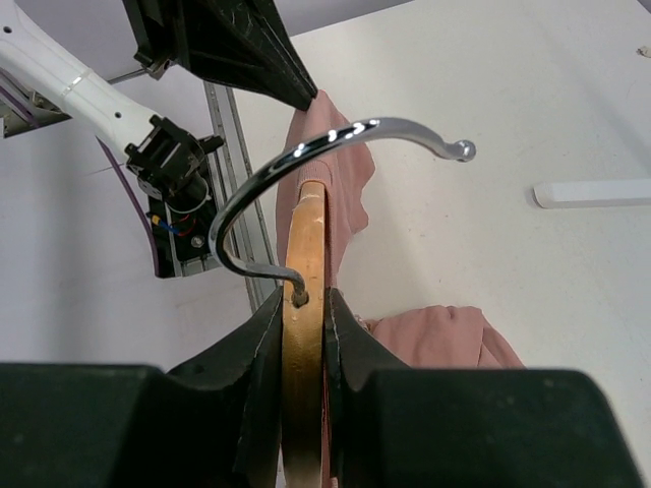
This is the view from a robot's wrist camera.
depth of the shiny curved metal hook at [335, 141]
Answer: 89 millimeters
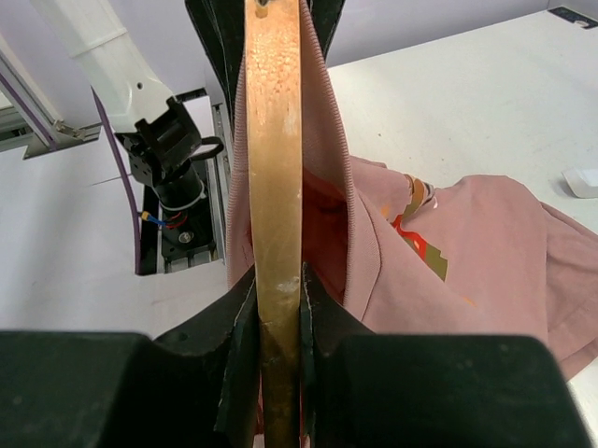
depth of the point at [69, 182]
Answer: 620 millimeters
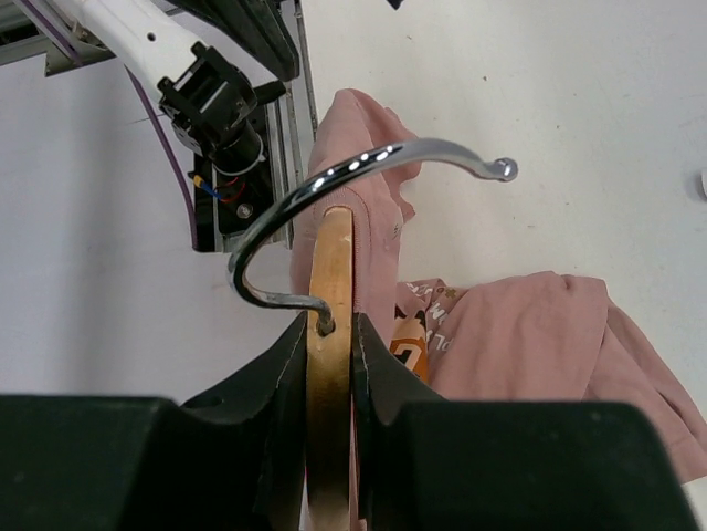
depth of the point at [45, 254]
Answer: 551 millimeters
